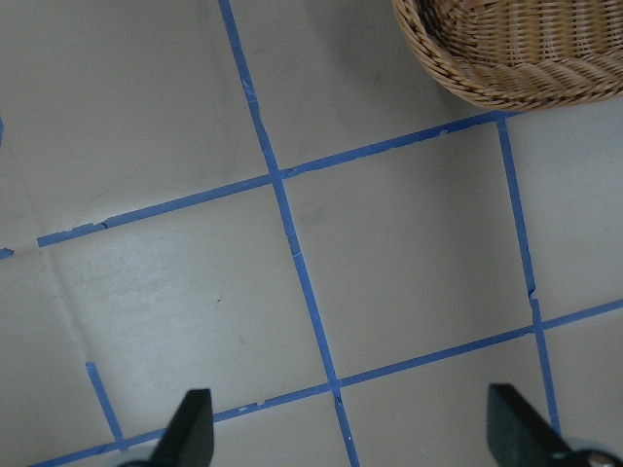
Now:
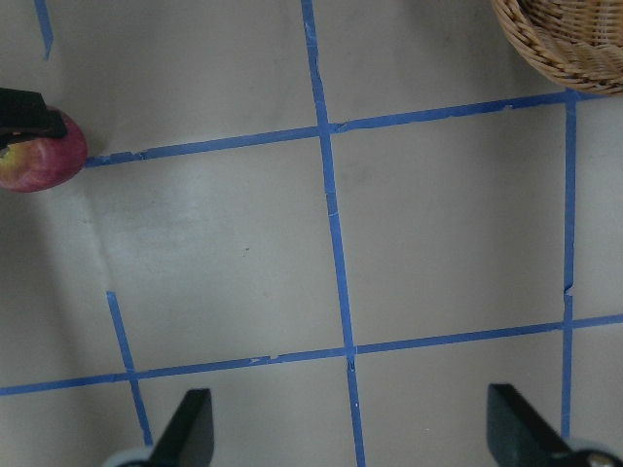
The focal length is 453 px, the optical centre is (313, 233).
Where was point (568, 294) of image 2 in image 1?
[533, 297]
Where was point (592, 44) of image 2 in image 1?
[509, 65]
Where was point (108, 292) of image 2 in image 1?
[87, 363]
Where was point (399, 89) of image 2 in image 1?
[340, 129]
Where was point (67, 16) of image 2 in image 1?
[15, 104]
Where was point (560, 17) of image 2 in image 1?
[475, 45]
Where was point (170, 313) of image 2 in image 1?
[152, 375]
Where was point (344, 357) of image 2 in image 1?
[329, 392]
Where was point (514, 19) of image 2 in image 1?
[431, 56]
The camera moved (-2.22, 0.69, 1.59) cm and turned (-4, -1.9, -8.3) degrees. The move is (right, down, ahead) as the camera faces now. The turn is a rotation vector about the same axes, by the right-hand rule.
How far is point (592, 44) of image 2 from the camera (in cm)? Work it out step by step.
Same point in image 1: (509, 65)
Lens distortion: small
Corrected for the turn = (509, 65) rotated by (4, 1.9, 8.3) degrees = (558, 58)
Shift in x = 558 - 592 = -34 px
Pixels from centre = 558 - 313 = 245 px
Depth = (focal length * move right - pixels from centre * move ahead) / shift = (453 * (-2.22) - 245 * 1.59) / (-34) = (-1005.66 - 389.55) / (-34) = -1395.21 / (-34) = 41.0 cm
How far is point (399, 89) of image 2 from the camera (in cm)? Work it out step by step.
Same point in image 1: (340, 129)
Lens distortion: small
Corrected for the turn = (340, 129) rotated by (4, 1.9, 8.3) degrees = (373, 101)
Shift in x = 373 - 399 = -26 px
Pixels from centre = 373 - 313 = 60 px
Depth = (focal length * move right - pixels from centre * move ahead) / shift = (453 * (-2.22) - 60 * 1.59) / (-26) = (-1005.66 - 95.4) / (-26) = -1101.06 / (-26) = 42.3 cm
